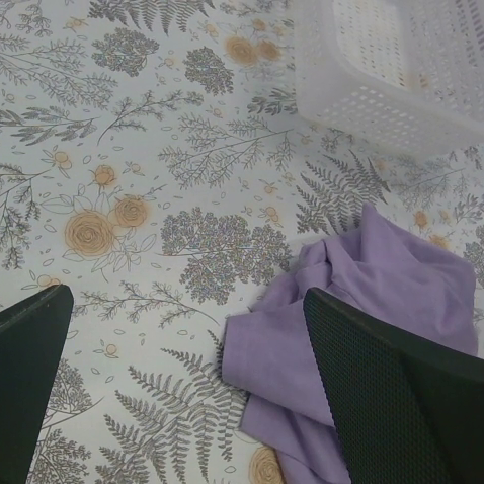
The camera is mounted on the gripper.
**How big is the sideways gap from the hand to the cloth near (x=409, y=283), and which way? Roughly is fine.**
182 mm to the right

**Tell me the along-axis distance from the gripper's tips to the cloth near (x=409, y=283). Roughly is fine.**
104 mm

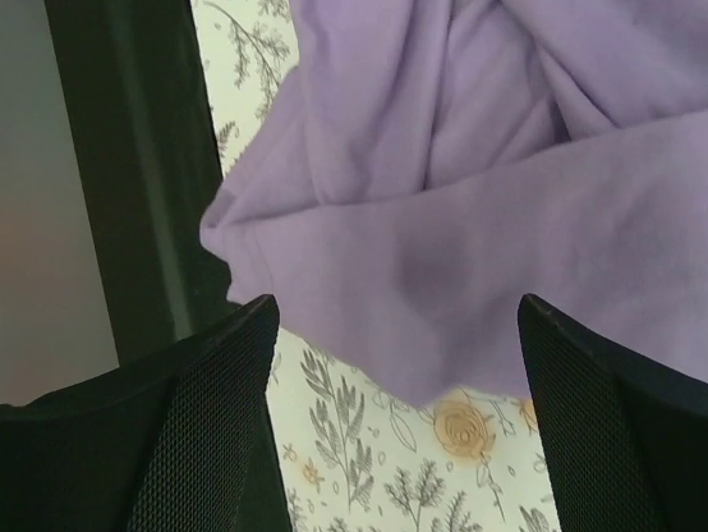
**How big is the sideways gap from the hand to the cloth near (x=556, y=114), and which way? Roughly is fine.**
60 mm to the right

**Tell me the along-axis distance from the gripper's tips to the cloth near (x=556, y=114). Roughly is fine.**
78 mm

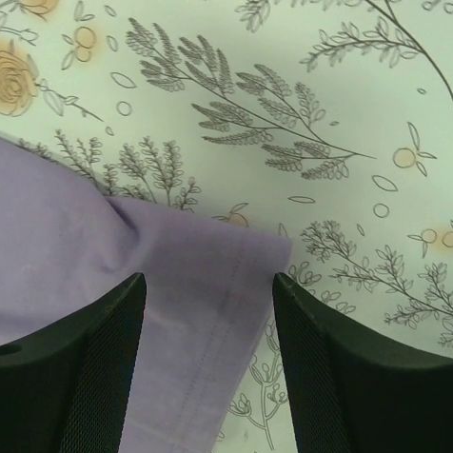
**How big is the sideways gap from the hand to the cloth near (x=17, y=243), and which way? Roughly is fine.**
91 mm to the left

**Tell me the along-axis distance from the gripper's tips to the cloth near (x=17, y=243). Roughly is fine.**
28 mm

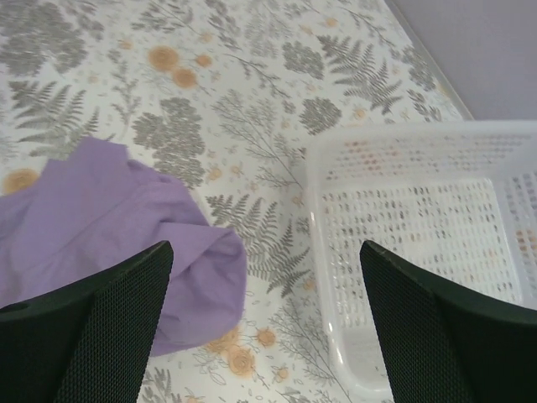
**How big is the sideways gap from the hand to the cloth near (x=97, y=206), and which way? Roughly is fine.**
177 mm to the left

**Tell me the along-axis distance from the gripper's tips to the basket near (x=442, y=193). Roughly is fine.**
235 mm

